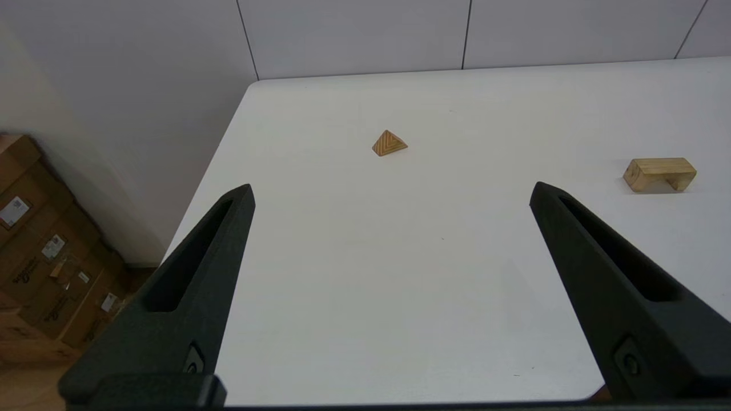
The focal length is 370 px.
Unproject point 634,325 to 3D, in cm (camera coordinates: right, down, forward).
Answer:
(5.2, 2.3, 7.3)

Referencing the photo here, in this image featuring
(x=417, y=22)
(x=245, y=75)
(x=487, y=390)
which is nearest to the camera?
(x=487, y=390)

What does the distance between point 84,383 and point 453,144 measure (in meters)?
0.518

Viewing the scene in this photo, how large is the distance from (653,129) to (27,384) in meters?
1.618

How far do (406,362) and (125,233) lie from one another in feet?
3.735

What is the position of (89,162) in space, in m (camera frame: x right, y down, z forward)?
(-0.716, -0.123, 0.927)

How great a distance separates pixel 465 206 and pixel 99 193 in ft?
3.393

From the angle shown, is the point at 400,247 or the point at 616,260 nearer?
the point at 616,260

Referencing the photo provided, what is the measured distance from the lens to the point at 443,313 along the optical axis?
0.345 metres

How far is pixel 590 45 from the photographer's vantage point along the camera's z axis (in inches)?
26.61

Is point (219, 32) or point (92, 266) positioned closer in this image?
point (219, 32)

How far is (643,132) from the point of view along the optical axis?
1.765 feet

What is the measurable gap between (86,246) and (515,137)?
1.192 m

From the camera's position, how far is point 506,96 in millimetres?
625

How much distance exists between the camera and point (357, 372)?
31.0cm

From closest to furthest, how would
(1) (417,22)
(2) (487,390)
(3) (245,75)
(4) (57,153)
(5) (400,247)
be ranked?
(2) (487,390) → (5) (400,247) → (1) (417,22) → (3) (245,75) → (4) (57,153)

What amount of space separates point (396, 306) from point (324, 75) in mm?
519

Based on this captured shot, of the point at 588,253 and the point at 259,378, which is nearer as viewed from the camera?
the point at 588,253

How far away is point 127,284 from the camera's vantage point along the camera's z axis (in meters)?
1.250

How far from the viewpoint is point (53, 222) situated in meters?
0.957

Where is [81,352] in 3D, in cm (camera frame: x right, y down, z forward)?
(-83.8, 41.1, 105.5)

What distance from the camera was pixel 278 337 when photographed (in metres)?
0.335

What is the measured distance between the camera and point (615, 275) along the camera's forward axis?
0.258 ft
